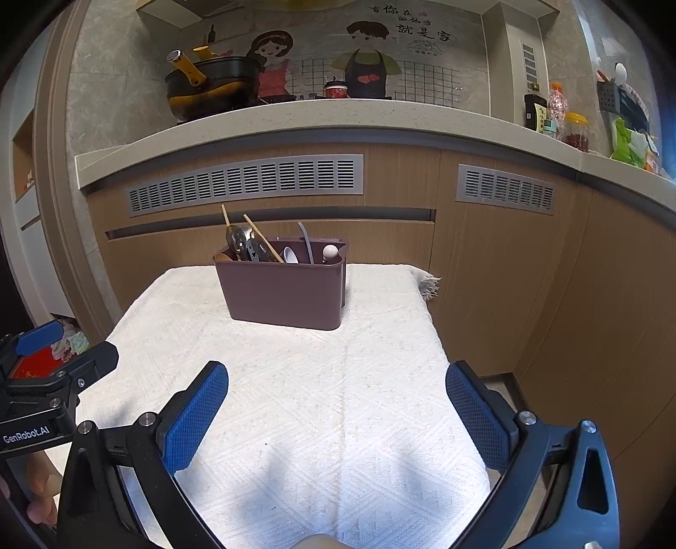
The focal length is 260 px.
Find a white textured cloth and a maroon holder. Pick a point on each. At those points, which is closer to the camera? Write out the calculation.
White textured cloth: at (339, 433), depth: about 22.7 cm
Maroon holder: at (301, 294), depth: about 34.0 cm
Compare the depths: 22.7 < 34.0
Closer: white textured cloth
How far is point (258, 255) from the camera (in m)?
0.394
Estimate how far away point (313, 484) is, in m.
0.180
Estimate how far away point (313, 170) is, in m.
0.458
